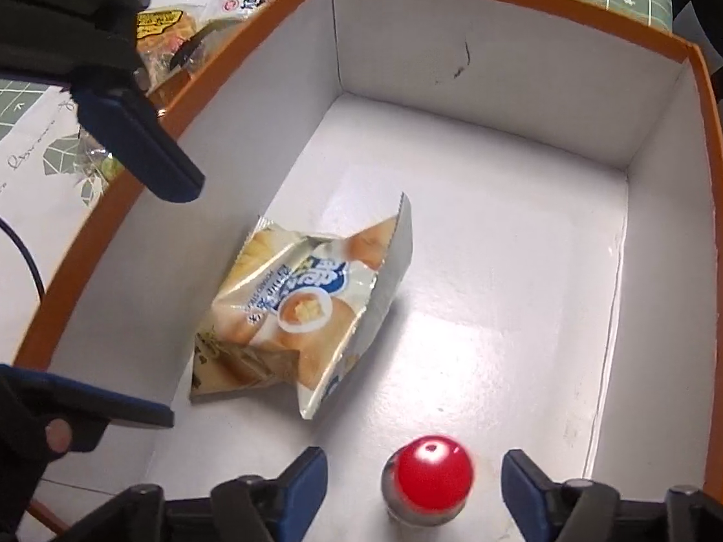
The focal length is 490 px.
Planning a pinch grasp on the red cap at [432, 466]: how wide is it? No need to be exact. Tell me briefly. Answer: About 2cm across.
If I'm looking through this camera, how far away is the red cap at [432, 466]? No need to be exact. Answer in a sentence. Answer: The depth is 12cm.
